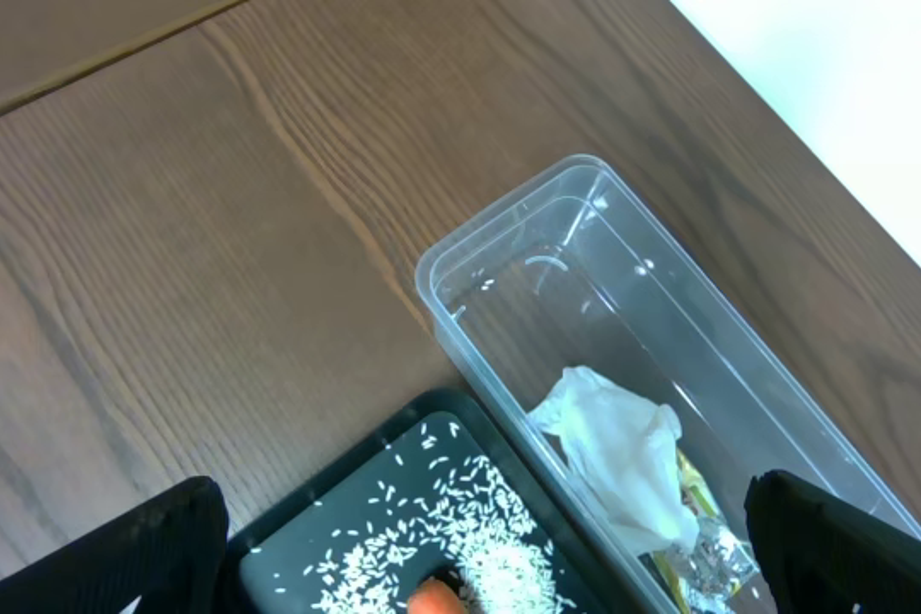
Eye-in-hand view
(1) The white tissue: left or right of the hand?
Solution: The side of the gripper that the white tissue is on is the right.
(2) What's the forward offset of the white tissue from the fingertips along the tool axis? A rough figure will do.
Solution: The forward distance from the fingertips along the gripper's axis to the white tissue is 21 cm.
